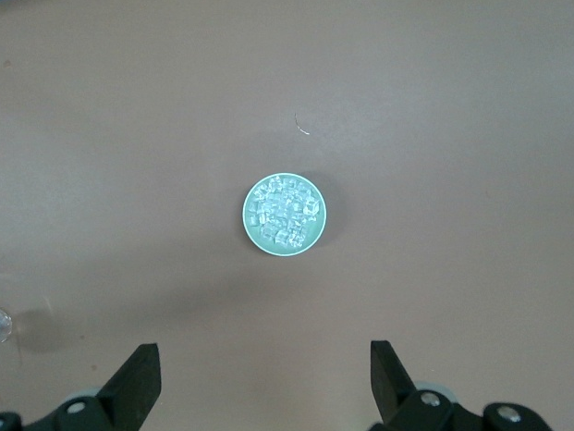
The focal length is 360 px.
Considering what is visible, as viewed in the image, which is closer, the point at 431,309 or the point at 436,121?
the point at 436,121

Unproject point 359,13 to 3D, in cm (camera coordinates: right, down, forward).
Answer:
(12.0, -33.5, 59.0)

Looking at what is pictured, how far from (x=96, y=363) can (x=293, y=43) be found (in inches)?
26.55

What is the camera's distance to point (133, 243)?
63.5cm

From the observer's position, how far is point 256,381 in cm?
66.6

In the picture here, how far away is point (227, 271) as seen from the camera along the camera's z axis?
64.1cm

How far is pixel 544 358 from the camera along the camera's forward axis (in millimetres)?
662

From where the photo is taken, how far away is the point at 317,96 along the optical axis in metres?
0.606

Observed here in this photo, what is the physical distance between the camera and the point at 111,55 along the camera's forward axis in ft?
1.963

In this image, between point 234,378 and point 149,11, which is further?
point 234,378

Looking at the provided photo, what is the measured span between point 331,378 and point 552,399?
426mm

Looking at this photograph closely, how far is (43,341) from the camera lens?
65.5 centimetres

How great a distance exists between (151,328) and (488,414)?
65.3 cm

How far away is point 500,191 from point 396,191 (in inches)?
7.33

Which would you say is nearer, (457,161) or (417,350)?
(457,161)

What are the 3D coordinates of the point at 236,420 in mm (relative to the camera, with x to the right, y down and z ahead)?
(-97, 391, 675)

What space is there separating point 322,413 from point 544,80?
717mm

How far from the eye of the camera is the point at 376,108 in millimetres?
608

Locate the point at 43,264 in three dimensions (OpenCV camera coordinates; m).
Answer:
(-0.436, 0.087, 0.638)

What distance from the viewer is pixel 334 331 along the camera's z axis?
654mm

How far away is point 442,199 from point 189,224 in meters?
0.448
